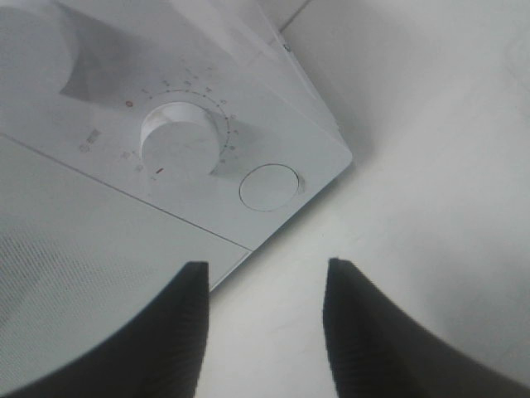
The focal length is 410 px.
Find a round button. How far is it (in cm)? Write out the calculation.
Position in the image: (271, 186)
Edges: (243, 200), (296, 174)
Size in the image = √((296 − 243)² + (200 − 174)²) = 59 px
Actual size ≈ 3.4 cm
Depth = focal length × actual size / size in the image = 410 × 3.4 / 59 = 23.6 cm
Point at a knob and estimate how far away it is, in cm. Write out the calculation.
Position in the image: (180, 137)
Edges: (141, 139), (220, 139)
Size in the image = 220 − 141 = 79 px
Actual size ≈ 3.5 cm
Depth = focal length × actual size / size in the image = 410 × 3.5 / 79 = 18.2 cm
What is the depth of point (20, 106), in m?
0.180
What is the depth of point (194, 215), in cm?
23.7
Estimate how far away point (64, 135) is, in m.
0.192
